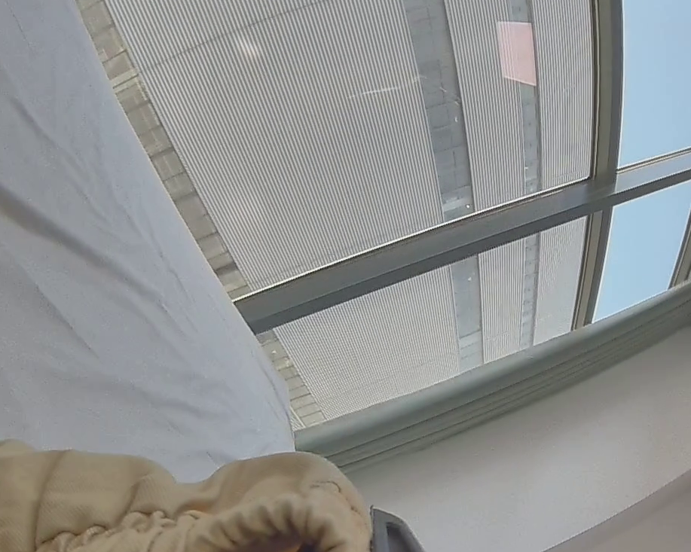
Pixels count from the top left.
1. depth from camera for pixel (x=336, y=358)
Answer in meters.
approximately 1.685 meters
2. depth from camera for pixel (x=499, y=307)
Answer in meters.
approximately 1.756 meters
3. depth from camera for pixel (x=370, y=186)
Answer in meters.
approximately 1.405 meters
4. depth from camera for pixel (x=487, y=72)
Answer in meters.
approximately 1.251 meters
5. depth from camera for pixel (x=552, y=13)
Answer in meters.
approximately 1.157 meters
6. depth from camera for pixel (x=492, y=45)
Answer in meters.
approximately 1.196 meters
